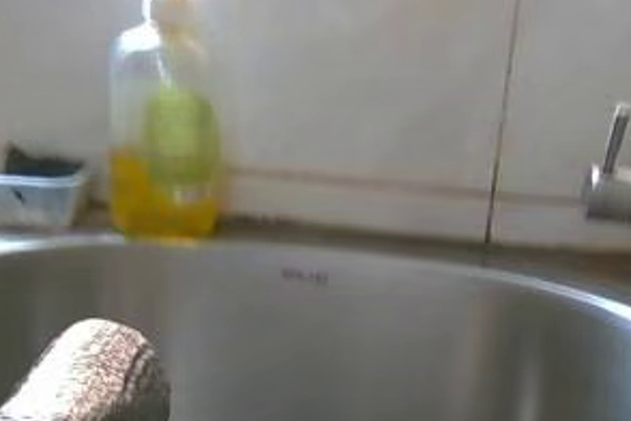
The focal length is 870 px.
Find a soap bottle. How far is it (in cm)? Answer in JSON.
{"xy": [166, 134], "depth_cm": 53.3}
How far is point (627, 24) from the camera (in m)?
0.555
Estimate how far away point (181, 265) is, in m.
0.555
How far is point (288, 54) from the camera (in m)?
0.581
